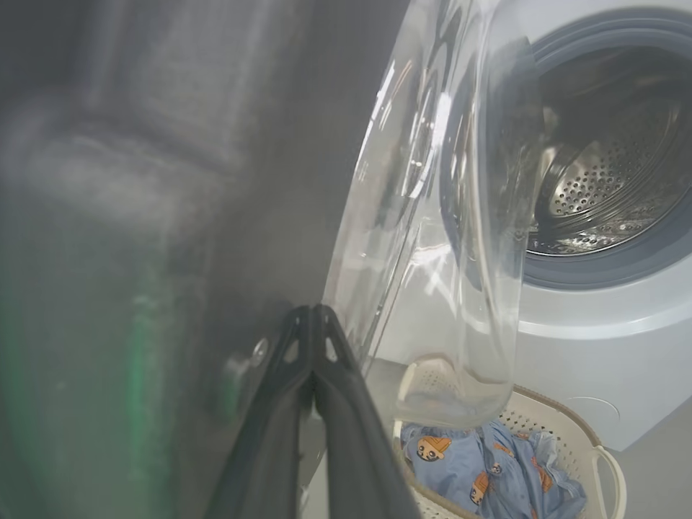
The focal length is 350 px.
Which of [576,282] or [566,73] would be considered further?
[576,282]

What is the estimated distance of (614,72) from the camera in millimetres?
400

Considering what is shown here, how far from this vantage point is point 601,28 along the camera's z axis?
38.5cm

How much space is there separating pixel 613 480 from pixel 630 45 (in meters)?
0.530

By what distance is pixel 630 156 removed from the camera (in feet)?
1.463

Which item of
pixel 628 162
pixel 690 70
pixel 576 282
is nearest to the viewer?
pixel 690 70

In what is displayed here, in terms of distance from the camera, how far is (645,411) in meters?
0.584

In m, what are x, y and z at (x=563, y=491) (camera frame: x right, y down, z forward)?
(0.324, 0.346, 0.514)

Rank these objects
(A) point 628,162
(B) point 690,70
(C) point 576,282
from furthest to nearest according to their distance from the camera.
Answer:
1. (C) point 576,282
2. (A) point 628,162
3. (B) point 690,70

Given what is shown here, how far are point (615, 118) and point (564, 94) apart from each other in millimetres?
68

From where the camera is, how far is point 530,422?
58.4 cm

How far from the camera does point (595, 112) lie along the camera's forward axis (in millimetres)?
431

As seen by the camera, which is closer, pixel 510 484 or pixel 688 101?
pixel 688 101

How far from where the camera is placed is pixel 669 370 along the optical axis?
0.534 metres

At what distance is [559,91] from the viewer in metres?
0.424

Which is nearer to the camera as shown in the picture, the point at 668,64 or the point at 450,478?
the point at 668,64

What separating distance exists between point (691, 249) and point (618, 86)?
0.782 feet

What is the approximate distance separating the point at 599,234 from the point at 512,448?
1.138 ft

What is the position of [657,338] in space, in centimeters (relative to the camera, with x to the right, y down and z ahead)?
(44.8, 11.4, 51.5)

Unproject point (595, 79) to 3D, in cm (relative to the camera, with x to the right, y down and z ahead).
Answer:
(27.8, -20.1, 40.9)

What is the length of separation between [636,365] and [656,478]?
290 millimetres

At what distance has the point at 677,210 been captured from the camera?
17.83 inches

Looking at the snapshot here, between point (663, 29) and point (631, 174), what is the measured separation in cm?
15.8
